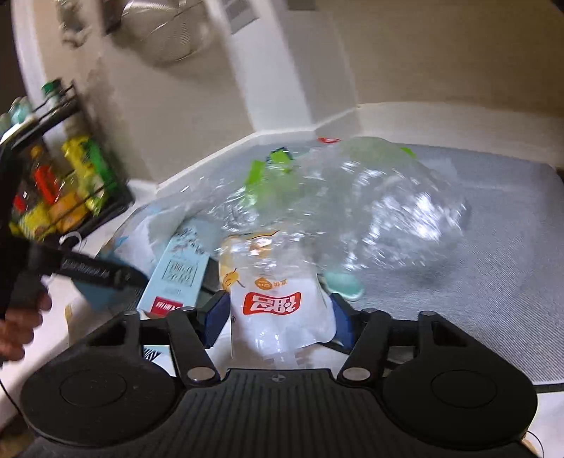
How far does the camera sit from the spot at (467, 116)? 30.4cm
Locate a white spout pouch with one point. (279, 317)
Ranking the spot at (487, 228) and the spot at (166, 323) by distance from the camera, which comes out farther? the spot at (487, 228)
